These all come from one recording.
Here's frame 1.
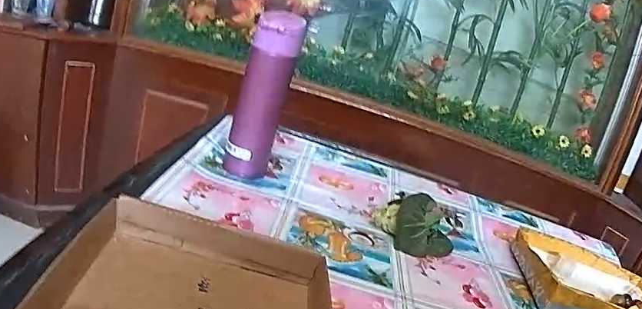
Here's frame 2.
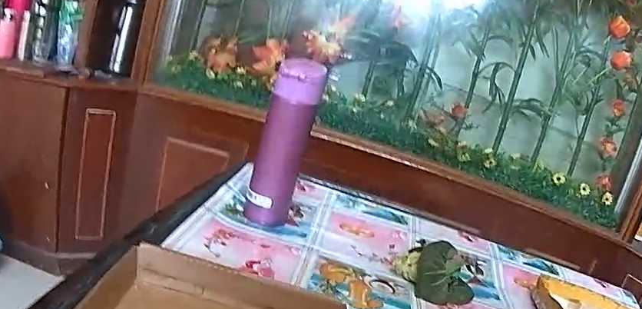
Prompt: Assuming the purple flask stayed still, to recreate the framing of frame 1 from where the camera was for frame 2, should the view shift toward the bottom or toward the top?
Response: toward the bottom

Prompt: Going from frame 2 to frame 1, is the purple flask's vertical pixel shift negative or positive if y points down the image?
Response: negative

